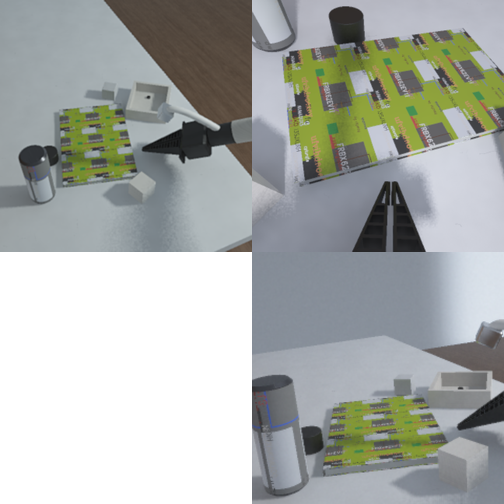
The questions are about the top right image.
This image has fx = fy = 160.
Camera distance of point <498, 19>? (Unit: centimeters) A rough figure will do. about 30 centimeters
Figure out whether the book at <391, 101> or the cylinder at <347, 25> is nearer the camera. the book
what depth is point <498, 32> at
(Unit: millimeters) about 280 millimeters
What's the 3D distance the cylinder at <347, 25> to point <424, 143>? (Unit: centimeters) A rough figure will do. about 17 centimeters
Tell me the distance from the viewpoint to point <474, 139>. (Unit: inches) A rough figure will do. about 6 inches
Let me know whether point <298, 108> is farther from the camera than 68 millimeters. yes
